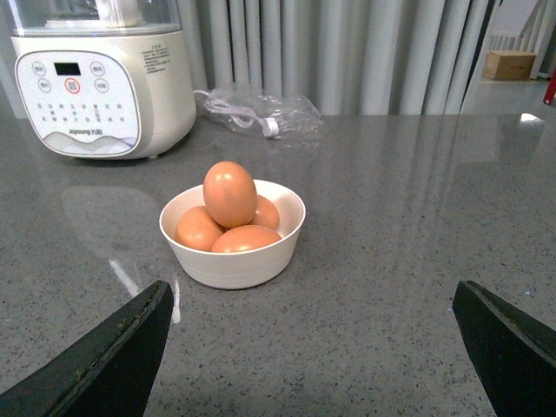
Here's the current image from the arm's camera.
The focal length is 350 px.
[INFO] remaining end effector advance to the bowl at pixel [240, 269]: 122 mm
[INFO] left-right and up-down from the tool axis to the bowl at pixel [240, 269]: 36 mm to the left, then 93 mm down
